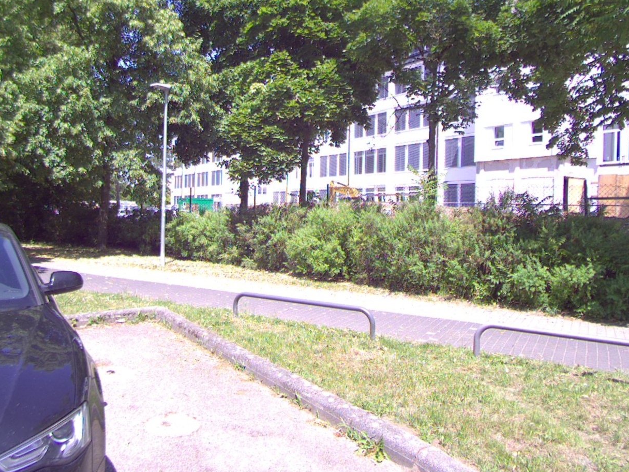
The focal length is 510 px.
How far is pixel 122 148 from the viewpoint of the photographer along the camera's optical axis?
14158 millimetres

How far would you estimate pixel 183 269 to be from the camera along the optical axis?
11879 mm

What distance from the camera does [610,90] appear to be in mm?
9866

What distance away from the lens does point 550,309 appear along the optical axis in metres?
8.76

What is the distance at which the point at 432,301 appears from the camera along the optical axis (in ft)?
30.0

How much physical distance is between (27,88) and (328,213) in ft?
30.2

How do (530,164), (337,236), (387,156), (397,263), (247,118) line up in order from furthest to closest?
(387,156), (530,164), (247,118), (337,236), (397,263)

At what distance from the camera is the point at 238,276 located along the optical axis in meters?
11.1

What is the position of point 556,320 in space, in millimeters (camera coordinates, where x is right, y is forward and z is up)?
(3409, 7847, -1151)

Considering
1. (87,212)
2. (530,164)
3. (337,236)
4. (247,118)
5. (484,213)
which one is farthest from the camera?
(530,164)

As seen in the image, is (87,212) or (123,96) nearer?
(123,96)

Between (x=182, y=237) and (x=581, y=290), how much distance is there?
10025 mm

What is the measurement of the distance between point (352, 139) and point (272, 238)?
5105 cm

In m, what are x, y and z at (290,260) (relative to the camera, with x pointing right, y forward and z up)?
(-0.60, 12.47, -0.57)

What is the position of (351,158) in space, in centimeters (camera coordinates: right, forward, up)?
(428, 6233, 906)

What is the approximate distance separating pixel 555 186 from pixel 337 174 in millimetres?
28836

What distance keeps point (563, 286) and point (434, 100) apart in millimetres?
4720

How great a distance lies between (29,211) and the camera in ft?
71.9

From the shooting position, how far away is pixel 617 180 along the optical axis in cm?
3966

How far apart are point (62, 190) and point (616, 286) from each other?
20.8 meters

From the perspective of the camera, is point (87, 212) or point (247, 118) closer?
point (247, 118)

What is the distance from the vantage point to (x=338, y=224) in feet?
36.7

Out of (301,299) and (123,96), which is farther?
(123,96)
